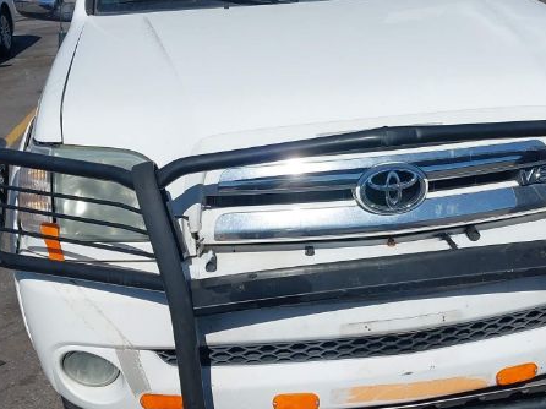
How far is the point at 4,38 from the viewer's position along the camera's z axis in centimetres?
1266

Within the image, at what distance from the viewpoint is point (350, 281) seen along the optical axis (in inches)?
90.6

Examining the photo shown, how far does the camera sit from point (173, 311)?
2.31 m

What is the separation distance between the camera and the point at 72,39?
3.52 metres

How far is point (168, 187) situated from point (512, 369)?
113 cm

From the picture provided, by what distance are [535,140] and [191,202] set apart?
1.02 metres

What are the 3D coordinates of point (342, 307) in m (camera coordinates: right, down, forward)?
(0.19, 0.28, 2.40)

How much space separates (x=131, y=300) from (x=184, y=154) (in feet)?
1.41

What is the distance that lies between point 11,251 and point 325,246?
0.92 metres

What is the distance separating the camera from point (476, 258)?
2357mm

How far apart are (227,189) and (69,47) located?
4.24ft

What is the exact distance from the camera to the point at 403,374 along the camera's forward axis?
2479 millimetres

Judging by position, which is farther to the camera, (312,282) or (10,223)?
(10,223)

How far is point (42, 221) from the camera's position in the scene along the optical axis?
104 inches

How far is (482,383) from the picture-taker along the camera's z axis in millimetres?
2544

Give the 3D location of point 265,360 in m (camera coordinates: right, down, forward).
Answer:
(-0.02, 0.44, 2.49)

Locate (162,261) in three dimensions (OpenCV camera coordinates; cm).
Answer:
(-29, 15, 230)

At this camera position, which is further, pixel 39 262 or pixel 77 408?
pixel 77 408

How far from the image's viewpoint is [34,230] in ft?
8.61

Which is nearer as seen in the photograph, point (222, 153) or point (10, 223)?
point (222, 153)

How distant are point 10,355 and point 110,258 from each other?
5.72 feet
